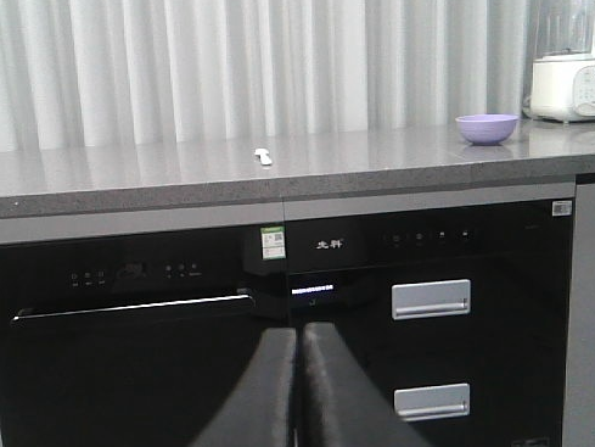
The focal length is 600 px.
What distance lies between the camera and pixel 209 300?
3.795ft

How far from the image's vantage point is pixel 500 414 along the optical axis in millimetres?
1327

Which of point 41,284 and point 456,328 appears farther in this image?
point 456,328

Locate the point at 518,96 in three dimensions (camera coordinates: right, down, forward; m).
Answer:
(0.673, -0.385, 1.836)

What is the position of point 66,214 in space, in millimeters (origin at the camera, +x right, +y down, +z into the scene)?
(-420, -16, 1100)

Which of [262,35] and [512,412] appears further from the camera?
[262,35]

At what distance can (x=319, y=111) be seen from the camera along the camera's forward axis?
1783 mm

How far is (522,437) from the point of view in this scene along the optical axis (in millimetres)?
1346

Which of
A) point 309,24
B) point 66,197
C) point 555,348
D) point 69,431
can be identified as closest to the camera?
point 66,197

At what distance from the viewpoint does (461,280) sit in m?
1.23

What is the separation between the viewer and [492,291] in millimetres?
1245

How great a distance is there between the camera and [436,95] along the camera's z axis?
181.2cm

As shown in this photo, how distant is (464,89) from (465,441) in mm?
1015

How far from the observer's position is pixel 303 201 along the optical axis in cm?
115.3

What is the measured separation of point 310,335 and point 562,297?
1.28m

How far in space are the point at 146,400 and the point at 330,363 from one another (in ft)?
3.92

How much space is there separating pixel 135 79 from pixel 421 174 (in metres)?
0.91

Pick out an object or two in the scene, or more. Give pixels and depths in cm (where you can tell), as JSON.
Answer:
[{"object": "bowl", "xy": [487, 128], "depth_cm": 134.0}, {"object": "white blender", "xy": [577, 51], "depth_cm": 157.2}, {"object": "pale curtain", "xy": [224, 39], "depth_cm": 163.7}, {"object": "grey counter", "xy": [102, 179]}, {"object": "spoon", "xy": [264, 156]}]
